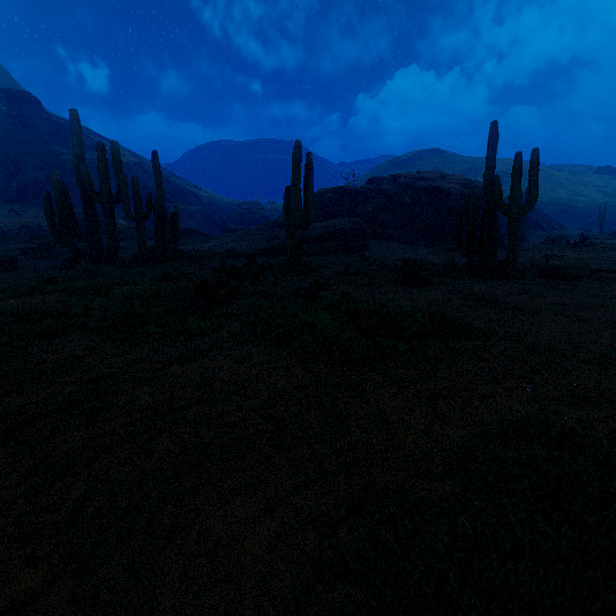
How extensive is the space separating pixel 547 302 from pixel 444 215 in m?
15.1

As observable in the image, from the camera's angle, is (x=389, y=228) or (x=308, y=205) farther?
(x=389, y=228)

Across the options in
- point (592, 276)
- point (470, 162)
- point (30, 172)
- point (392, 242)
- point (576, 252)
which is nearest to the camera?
point (592, 276)

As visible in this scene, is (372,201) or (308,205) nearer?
(308,205)

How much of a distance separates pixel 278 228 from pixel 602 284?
20.0m

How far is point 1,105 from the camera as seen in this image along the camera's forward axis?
45800 mm

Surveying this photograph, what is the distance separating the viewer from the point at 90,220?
47.8ft

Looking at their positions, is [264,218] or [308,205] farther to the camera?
[264,218]

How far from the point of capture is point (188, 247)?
21397 millimetres

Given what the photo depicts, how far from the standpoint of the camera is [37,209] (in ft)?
117

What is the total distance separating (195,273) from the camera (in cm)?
1014

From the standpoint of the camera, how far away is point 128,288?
775 centimetres

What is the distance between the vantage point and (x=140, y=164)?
48.9 meters

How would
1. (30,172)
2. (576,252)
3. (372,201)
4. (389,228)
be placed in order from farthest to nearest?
1. (30,172)
2. (372,201)
3. (389,228)
4. (576,252)

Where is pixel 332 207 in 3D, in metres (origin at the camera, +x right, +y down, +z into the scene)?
(1.54, -6.21, 22.42)

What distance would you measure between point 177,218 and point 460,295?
10.6 metres

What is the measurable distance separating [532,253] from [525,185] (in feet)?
208

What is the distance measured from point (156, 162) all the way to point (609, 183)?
8823 centimetres

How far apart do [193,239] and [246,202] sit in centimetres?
2588

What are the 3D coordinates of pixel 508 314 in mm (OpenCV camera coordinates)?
(3026, 95, 5447)

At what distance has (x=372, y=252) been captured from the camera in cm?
1663

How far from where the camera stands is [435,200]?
20.7 metres

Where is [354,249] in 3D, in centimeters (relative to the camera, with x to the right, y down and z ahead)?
(217, -270, 1691)
